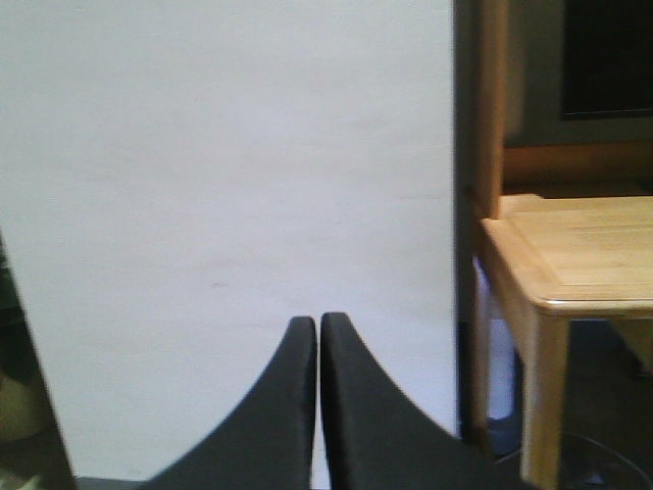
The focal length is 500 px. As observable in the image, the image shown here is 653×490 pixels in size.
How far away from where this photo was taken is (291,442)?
0.069 meters

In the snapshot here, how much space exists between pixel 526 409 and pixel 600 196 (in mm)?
479

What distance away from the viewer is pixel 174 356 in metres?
1.064

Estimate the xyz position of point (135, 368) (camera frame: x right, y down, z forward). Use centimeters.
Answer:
(-38.7, 31.1, 109.0)

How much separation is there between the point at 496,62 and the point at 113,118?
2.143 ft

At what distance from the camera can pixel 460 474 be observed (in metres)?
0.060

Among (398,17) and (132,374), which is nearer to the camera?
(398,17)

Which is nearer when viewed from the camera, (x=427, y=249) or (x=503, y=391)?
(x=427, y=249)

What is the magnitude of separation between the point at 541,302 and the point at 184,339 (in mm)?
709

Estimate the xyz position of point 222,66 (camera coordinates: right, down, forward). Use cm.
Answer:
(-15.5, -25.9, 84.4)

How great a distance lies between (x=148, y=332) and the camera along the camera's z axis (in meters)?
1.051

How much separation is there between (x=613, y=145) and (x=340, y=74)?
59.8 centimetres

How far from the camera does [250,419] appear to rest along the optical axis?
0.076 metres

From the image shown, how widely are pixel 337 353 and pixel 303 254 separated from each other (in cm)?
85.1

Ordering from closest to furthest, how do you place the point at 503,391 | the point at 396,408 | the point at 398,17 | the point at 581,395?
the point at 396,408 → the point at 398,17 → the point at 503,391 → the point at 581,395

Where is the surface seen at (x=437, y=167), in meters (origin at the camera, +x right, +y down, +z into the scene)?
(0.205, -0.093, 0.861)

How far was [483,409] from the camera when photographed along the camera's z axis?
4.095 feet

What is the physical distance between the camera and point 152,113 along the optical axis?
885 millimetres

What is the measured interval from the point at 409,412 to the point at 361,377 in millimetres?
12

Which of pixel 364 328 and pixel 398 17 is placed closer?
pixel 398 17

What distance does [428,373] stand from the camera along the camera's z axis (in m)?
1.003

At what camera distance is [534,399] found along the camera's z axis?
2.220ft

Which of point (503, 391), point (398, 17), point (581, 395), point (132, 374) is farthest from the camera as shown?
point (581, 395)
